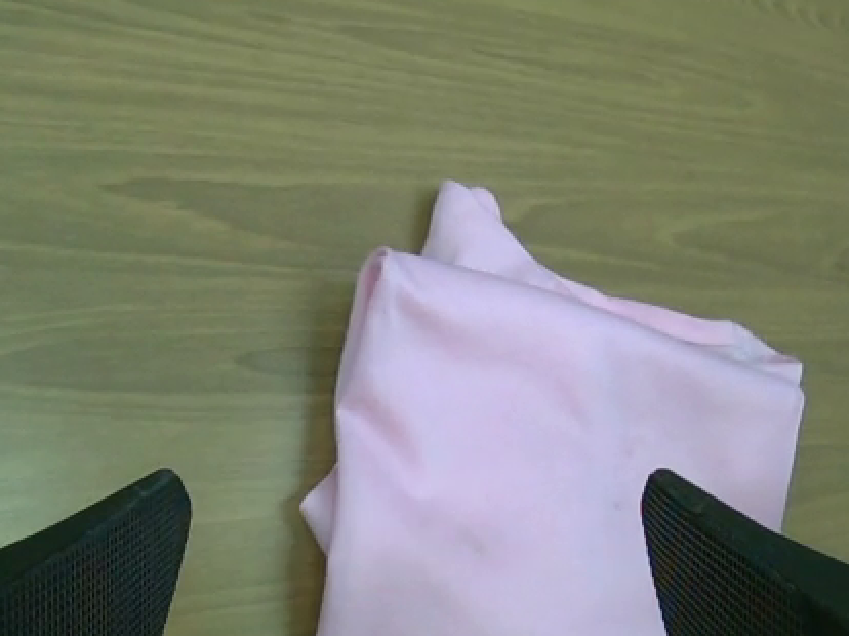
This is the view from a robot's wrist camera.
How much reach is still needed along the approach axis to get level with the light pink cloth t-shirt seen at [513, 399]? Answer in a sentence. Counting only the direction the gripper points, the light pink cloth t-shirt is ahead of the jaw tips by 149 millimeters.
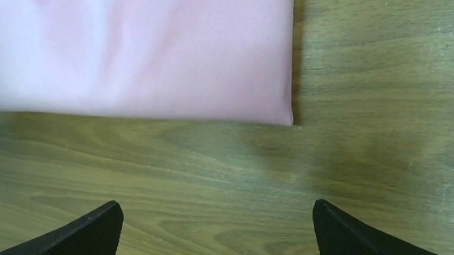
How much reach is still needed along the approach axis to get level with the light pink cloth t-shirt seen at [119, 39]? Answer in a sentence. Counting only the direction the gripper points, the light pink cloth t-shirt is ahead of the jaw tips by 94 millimeters.
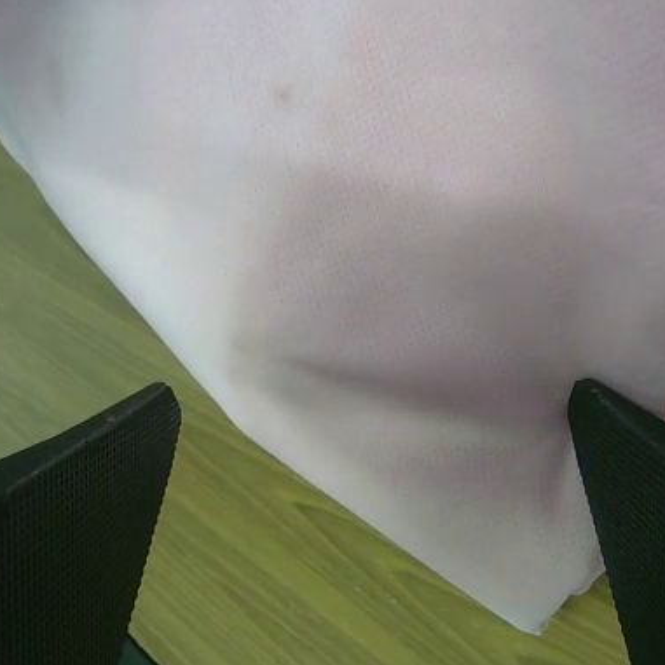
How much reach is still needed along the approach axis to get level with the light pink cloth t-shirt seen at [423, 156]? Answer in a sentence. Counting only the direction the gripper points, the light pink cloth t-shirt is ahead of the jaw tips by 30 millimeters.
